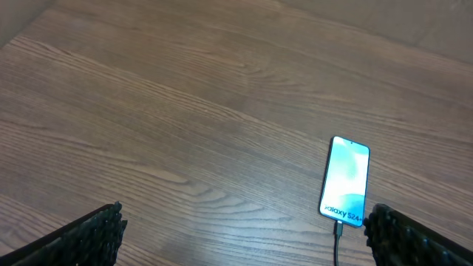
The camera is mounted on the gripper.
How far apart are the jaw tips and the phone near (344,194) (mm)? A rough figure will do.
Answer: 385 millimetres
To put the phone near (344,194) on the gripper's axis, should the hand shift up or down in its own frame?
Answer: down
